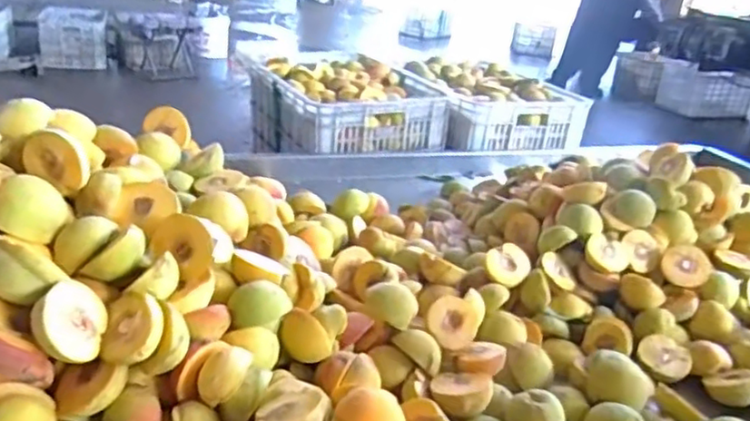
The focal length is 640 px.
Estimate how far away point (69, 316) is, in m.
0.492
